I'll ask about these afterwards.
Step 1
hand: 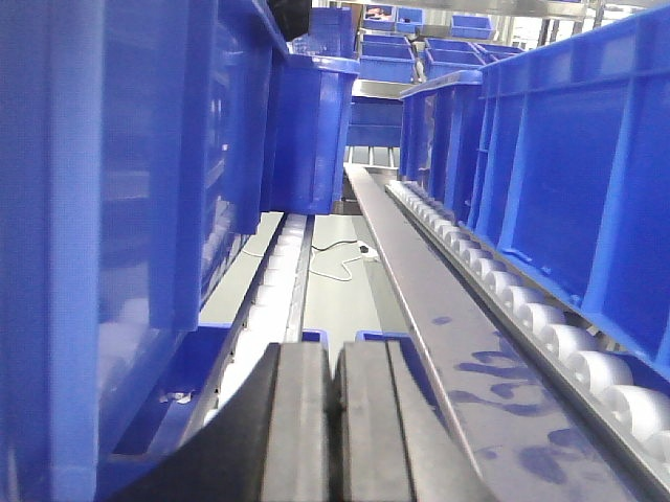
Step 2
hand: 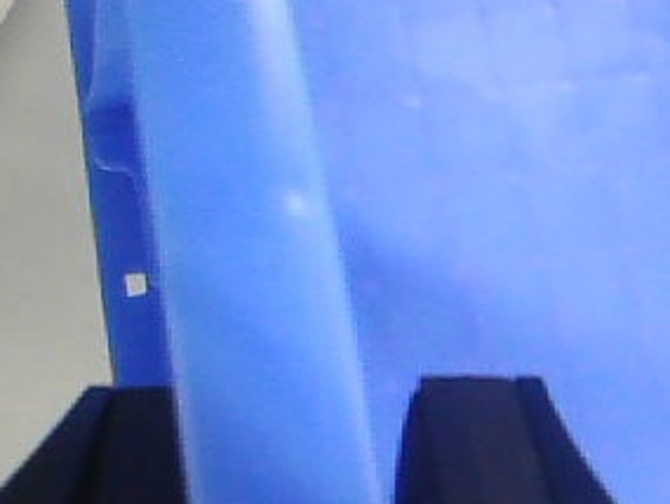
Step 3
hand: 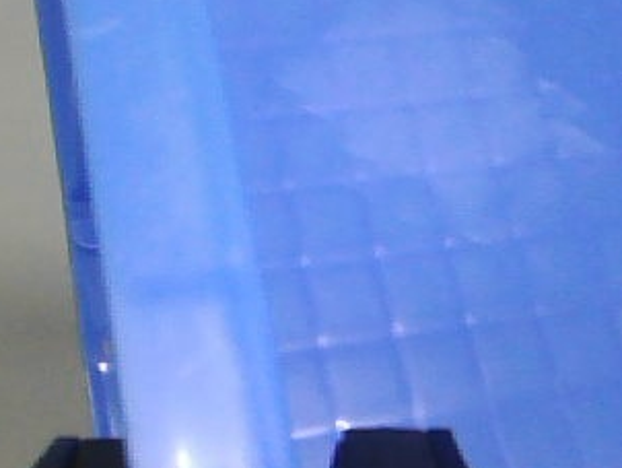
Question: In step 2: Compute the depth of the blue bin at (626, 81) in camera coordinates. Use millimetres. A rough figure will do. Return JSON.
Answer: {"estimate_mm": 285}

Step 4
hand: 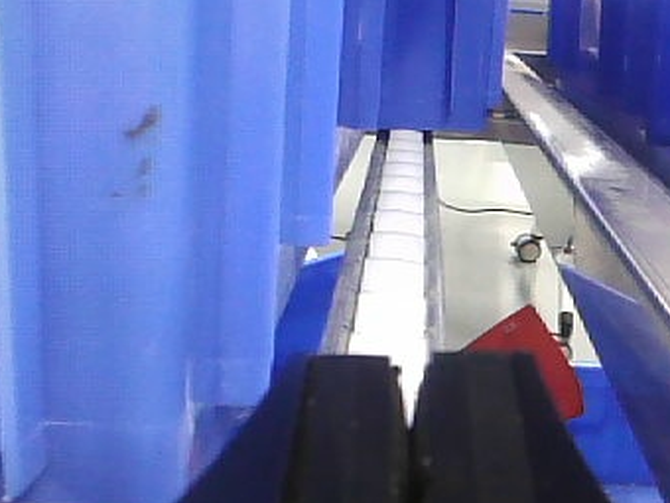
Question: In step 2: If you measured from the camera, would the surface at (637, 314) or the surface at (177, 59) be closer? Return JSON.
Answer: {"estimate": "surface at (177, 59)"}

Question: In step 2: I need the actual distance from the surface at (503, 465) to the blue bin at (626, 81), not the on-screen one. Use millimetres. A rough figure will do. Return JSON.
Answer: {"estimate_mm": 209}

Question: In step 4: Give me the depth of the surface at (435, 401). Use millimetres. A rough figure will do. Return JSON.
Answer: {"estimate_mm": 100}

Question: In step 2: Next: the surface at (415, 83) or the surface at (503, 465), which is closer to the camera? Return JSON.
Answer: {"estimate": "surface at (503, 465)"}

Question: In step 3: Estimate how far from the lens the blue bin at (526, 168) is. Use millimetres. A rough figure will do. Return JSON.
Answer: {"estimate_mm": 288}

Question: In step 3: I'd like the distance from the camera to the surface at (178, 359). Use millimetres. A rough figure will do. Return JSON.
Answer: {"estimate_mm": 102}

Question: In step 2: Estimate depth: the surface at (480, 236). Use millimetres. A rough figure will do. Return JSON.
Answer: {"estimate_mm": 269}

